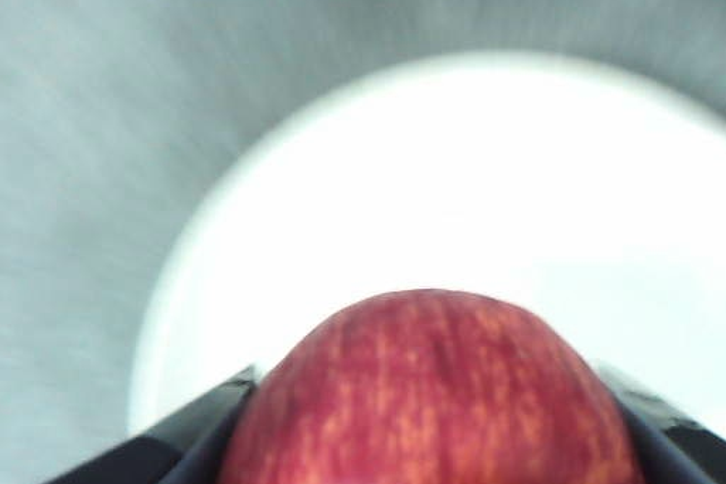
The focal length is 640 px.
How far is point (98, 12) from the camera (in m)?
0.233
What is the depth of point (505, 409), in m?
0.083
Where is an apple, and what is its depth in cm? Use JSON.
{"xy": [433, 415], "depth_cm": 8.2}
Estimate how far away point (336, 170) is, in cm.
21.1
